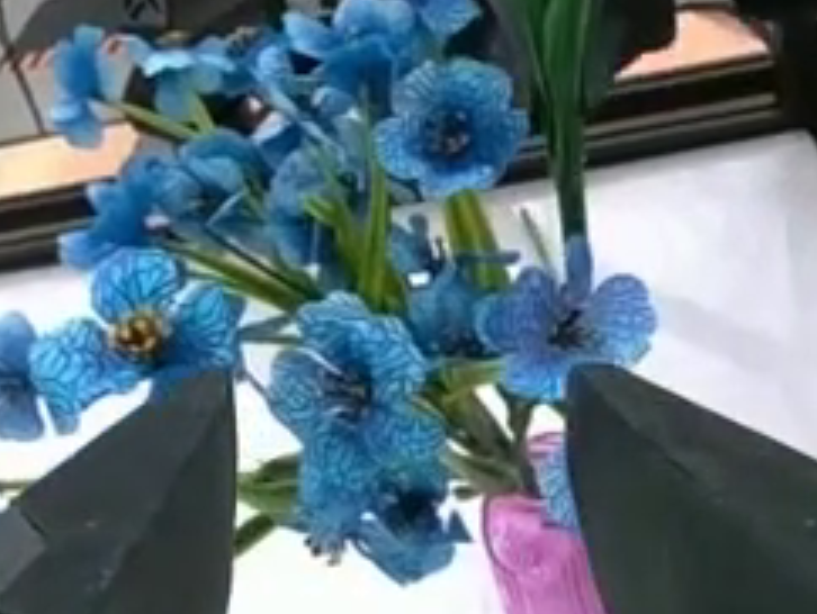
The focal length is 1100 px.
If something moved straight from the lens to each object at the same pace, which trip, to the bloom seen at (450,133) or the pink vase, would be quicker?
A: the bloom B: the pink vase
A: the bloom

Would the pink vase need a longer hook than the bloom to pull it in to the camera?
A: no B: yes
B: yes

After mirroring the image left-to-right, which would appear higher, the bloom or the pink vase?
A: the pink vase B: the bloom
B: the bloom

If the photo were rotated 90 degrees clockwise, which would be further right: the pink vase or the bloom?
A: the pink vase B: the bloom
B: the bloom

